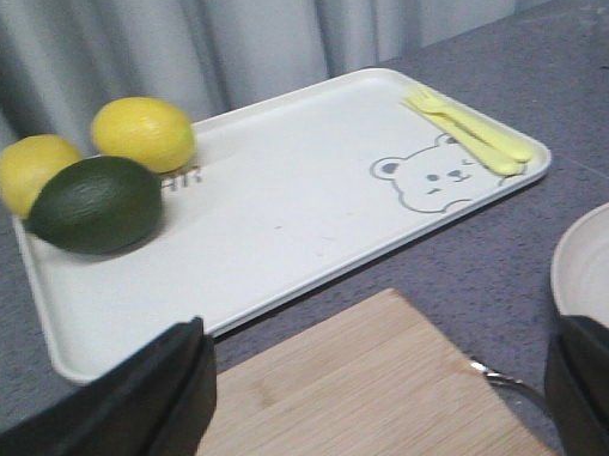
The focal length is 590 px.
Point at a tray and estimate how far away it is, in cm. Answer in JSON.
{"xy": [309, 182], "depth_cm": 47.9}
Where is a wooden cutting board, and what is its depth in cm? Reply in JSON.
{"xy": [361, 425], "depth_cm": 27.8}
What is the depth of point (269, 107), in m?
0.587
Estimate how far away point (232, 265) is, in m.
0.402
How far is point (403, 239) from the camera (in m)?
0.395
